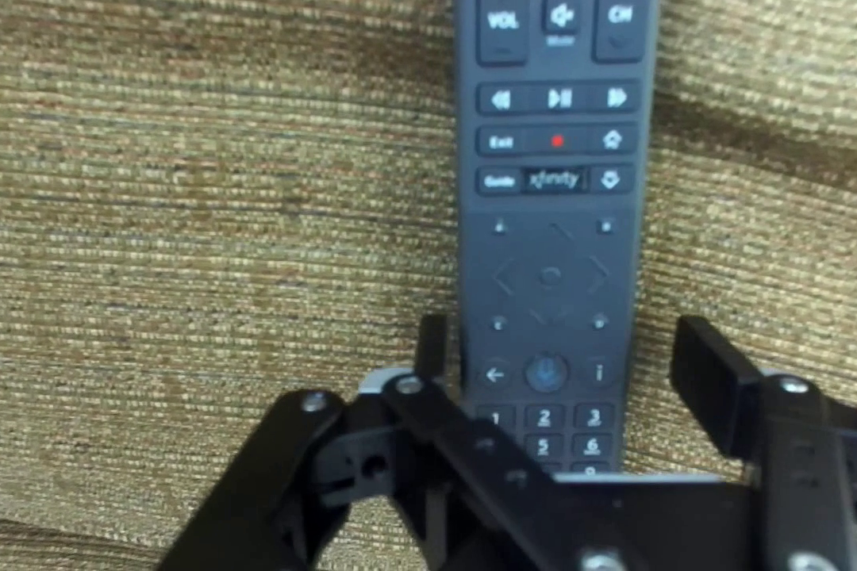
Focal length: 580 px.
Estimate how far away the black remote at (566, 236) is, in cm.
13.5
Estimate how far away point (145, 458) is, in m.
0.191
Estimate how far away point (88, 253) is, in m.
0.166
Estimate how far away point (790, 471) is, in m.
0.088
